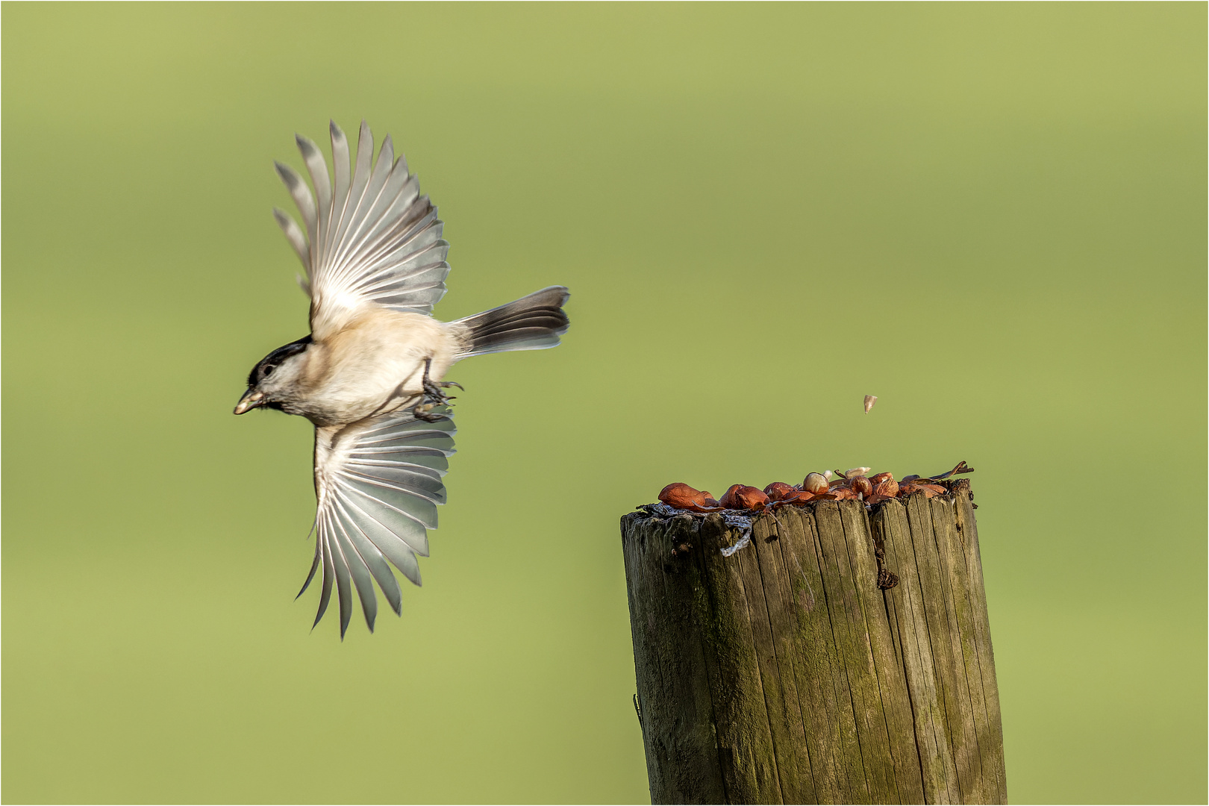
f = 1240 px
**Question:** How long do you think the small bird at <376, 364> is? Round it.
**Answer:** It measures roughly 18 centimetres.

**Question:** Camera distance of the small bird at <376, 364>? Round it.
**Answer:** Its depth is about 44 centimetres.

